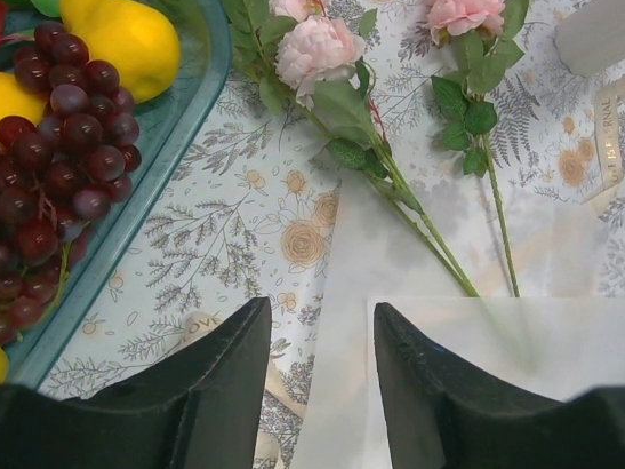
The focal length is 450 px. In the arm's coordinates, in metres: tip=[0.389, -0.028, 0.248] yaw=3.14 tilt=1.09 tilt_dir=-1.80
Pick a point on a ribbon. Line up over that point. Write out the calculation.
Ribbon: at (200, 323)
Spot straight below the gripper: (211, 322)
Offset right in the image ≈ -0.008 m
Offset up in the image ≈ -0.001 m
Image right, in the arm's axes = (cos(yaw), sin(yaw)) = (cos(3.14), sin(3.14)) = (-1.000, 0.002)
Image up, in the arm's axes = (-sin(yaw), cos(yaw)) = (-0.002, -1.000)
Move = offset right × image right + offset up × image up = -0.008 × (-1.000, 0.002) + (-0.001) × (-0.002, -1.000) = (0.008, 0.001) m
Target = tip + move = (0.389, -0.028) + (0.008, 0.001) = (0.397, -0.027) m
Length of the move = √(0.008² + 0.001²) = 0.008 m
Lined up before the move (within 0.02 m)? 0.008 < 0.02, so yes
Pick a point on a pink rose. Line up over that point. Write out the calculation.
Pink rose: at (319, 50)
Spot straight below the gripper: (211, 322)
Offset right in the image ≈ 0.058 m
Offset up in the image ≈ 0.201 m
Image right, in the arm's axes = (cos(yaw), sin(yaw)) = (cos(3.14), sin(3.14)) = (-1.000, 0.002)
Image up, in the arm's axes = (-sin(yaw), cos(yaw)) = (-0.002, -1.000)
Move = offset right × image right + offset up × image up = 0.058 × (-1.000, 0.002) + 0.201 × (-0.002, -1.000) = (-0.058, -0.201) m
Target = tip + move = (0.389, -0.028) + (-0.058, -0.201) = (0.331, -0.229) m
Length of the move = √((-0.058)² + (-0.201)²) = 0.209 m
Lined up before the move (within 0.02 m)? 0.209 ≥ 0.02, so no
